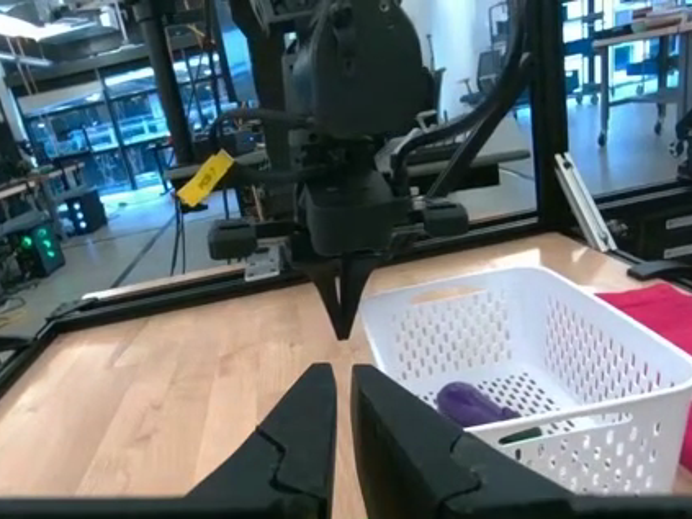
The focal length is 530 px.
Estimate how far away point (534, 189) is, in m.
0.739
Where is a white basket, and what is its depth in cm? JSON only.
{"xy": [501, 329], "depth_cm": 42.7}
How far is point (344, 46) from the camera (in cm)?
25.5
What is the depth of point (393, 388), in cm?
9.2
